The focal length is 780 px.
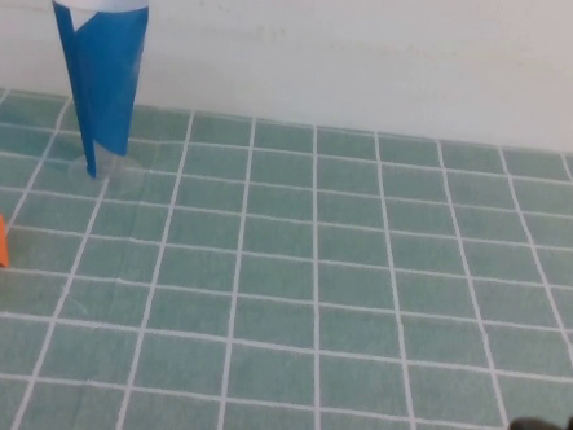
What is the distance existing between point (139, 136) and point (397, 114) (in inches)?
8.18

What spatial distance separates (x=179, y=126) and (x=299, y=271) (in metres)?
0.18

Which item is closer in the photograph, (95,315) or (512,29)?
(95,315)

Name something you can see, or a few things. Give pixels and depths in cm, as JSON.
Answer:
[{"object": "cone", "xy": [102, 74], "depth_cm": 46.9}]

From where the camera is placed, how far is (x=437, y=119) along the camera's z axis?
646 mm

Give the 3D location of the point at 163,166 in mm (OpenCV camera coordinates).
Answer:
(-90, -36, 571)

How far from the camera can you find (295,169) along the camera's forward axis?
1.948 feet

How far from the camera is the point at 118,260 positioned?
1.591ft

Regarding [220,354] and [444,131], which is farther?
[444,131]

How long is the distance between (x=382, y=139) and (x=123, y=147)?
0.714 feet

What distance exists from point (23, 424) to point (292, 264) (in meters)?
0.20

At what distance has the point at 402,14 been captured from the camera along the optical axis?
58.7 cm

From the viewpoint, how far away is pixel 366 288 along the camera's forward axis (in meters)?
0.50

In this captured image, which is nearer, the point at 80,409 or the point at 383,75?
the point at 80,409

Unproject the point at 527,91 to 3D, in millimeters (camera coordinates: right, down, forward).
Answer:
(186, -96, 631)

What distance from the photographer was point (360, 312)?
1.587ft

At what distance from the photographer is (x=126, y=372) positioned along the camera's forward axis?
418 millimetres

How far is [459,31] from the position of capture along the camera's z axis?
597mm
